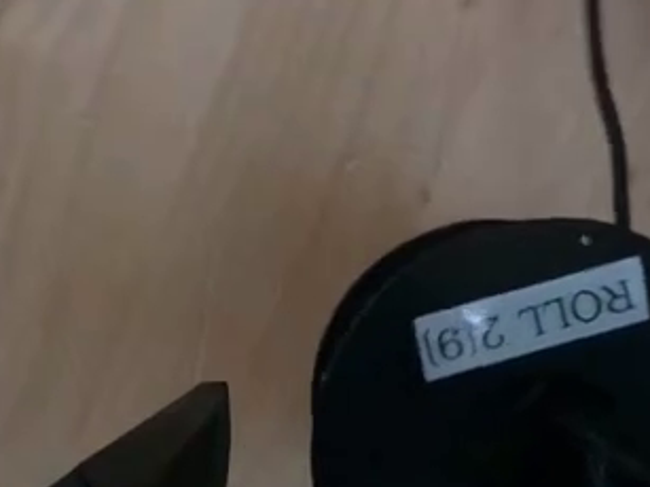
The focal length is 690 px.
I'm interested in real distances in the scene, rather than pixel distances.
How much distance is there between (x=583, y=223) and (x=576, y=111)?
0.043m

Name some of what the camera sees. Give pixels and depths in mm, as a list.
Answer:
- round black spool (547, 426): 93 mm

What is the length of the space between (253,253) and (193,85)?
0.107 ft

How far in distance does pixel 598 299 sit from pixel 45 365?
9.9 centimetres

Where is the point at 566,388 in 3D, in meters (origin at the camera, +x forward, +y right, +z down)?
(0.093, 0.033, 0.020)

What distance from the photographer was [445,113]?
0.424 feet

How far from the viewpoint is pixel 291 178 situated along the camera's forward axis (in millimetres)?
129

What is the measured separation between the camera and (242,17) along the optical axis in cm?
12.8

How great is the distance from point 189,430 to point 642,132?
0.326 feet

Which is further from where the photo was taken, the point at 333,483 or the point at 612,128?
the point at 612,128

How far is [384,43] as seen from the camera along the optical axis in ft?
0.423

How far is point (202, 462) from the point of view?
0.084 m

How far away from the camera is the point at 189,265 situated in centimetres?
12.9

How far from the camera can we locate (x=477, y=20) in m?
0.129

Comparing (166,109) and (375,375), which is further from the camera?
(166,109)

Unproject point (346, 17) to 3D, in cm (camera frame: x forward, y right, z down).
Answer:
(12.9, 0.4, -4.1)

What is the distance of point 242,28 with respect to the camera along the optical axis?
0.128 metres
